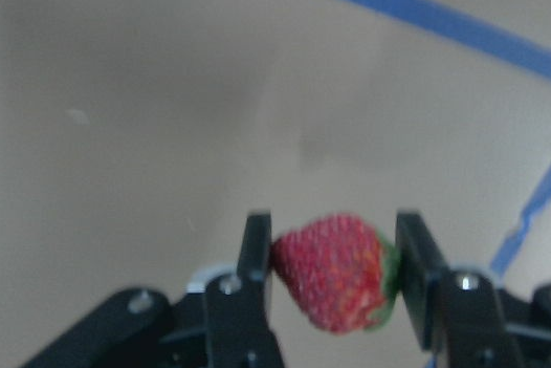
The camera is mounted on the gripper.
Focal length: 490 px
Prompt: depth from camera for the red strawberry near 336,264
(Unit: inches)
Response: Approximately 5.3 inches.

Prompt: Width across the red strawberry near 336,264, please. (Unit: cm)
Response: Maybe 3.2 centimeters.

